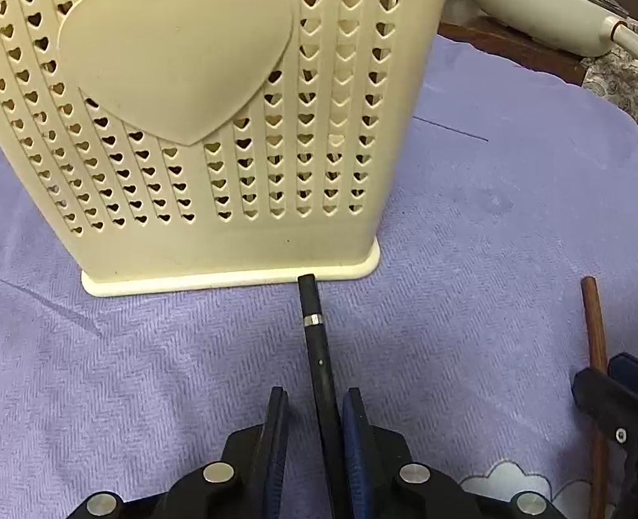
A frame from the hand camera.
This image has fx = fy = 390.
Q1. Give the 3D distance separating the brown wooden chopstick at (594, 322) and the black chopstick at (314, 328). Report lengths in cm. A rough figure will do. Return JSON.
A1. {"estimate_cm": 13}

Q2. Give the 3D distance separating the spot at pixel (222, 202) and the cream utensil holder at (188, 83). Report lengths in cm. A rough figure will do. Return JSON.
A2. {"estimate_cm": 5}

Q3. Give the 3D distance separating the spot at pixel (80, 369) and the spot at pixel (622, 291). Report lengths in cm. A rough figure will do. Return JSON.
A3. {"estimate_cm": 26}

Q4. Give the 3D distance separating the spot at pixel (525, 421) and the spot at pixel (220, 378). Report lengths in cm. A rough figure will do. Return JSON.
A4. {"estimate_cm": 12}

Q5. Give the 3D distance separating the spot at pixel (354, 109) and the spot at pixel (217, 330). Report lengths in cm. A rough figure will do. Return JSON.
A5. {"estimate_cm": 9}

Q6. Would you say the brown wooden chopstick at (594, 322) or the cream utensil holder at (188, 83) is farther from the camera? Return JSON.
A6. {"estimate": "brown wooden chopstick"}

